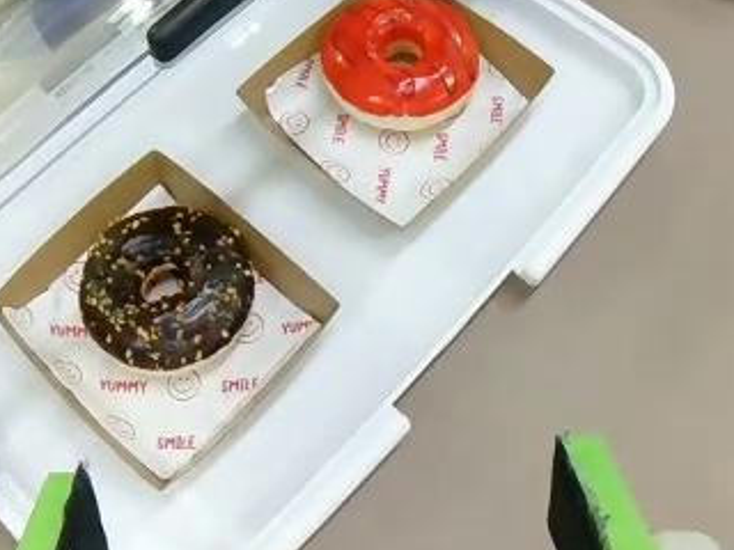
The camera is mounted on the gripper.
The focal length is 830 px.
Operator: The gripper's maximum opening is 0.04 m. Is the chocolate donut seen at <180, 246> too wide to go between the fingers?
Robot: Yes
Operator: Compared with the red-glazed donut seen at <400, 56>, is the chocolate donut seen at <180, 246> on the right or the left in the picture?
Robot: Left
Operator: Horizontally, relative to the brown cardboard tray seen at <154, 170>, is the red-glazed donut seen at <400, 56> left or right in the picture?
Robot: Right
